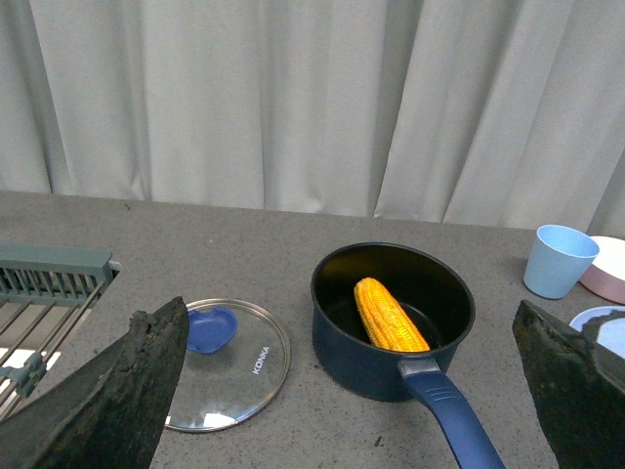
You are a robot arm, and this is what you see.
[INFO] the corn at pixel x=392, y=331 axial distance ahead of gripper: 21.8cm.
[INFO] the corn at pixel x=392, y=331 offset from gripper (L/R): Right 7.1cm.
